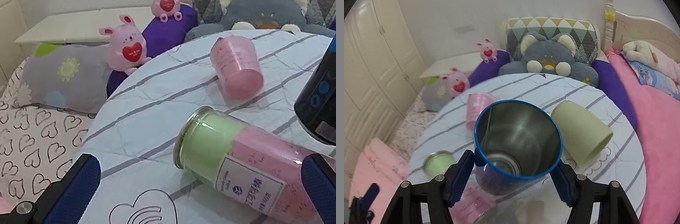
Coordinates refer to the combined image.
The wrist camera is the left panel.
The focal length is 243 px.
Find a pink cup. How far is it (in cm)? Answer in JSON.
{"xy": [236, 71], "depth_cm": 29.0}
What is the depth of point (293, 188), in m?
0.154
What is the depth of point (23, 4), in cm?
141.5
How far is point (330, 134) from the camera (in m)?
0.183
